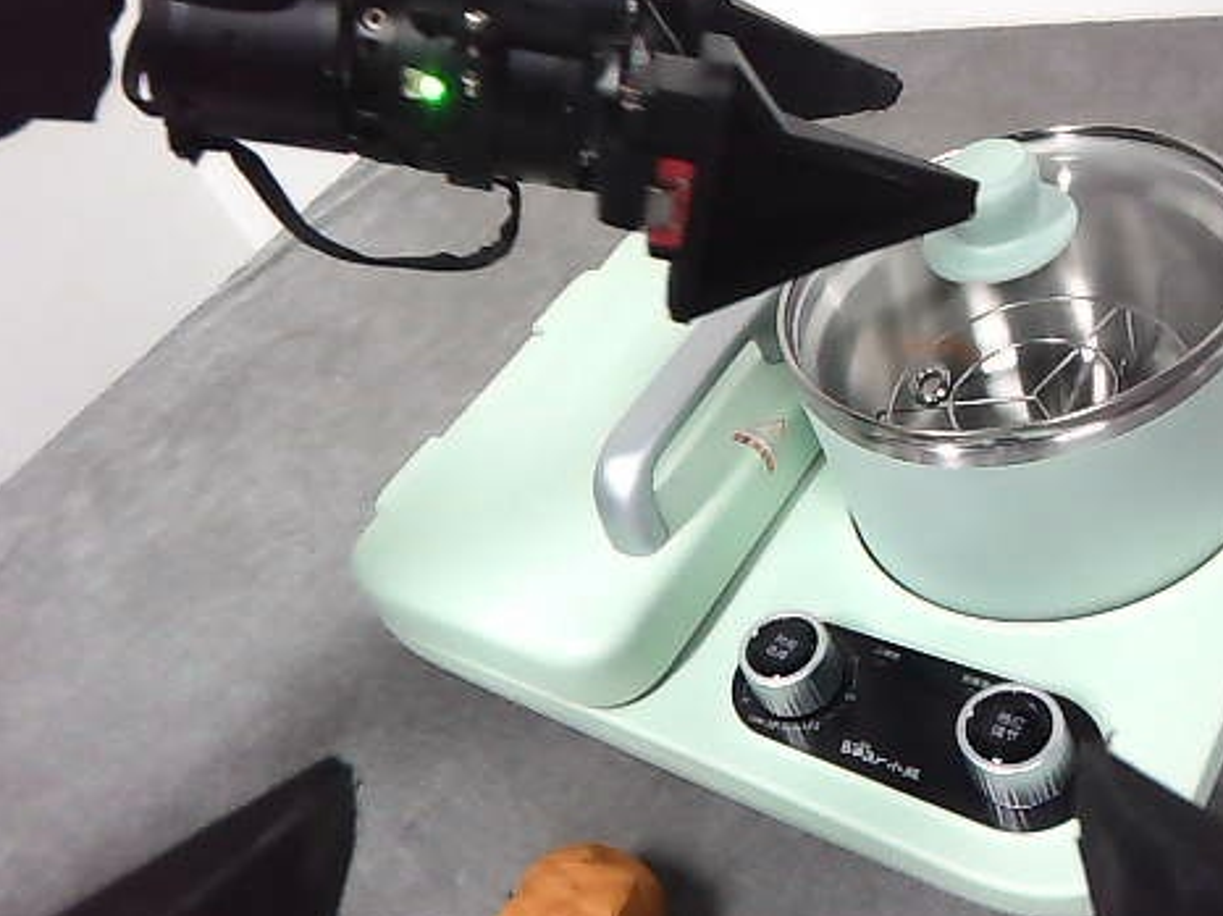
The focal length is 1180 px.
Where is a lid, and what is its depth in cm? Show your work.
Pixel: (1027, 334)
Opposite edges: (978, 142), (1075, 442)
Size in pixels = sqrt((1075 - 978)^2 + (442 - 142)^2) = 315 px
Physical size ≈ 9.9 cm
Depth = focal length * physical size / size in pixels = 1180 * 9.9 / 315 = 37.1 cm
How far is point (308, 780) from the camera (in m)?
0.114
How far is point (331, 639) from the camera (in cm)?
61.1
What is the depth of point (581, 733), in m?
0.482
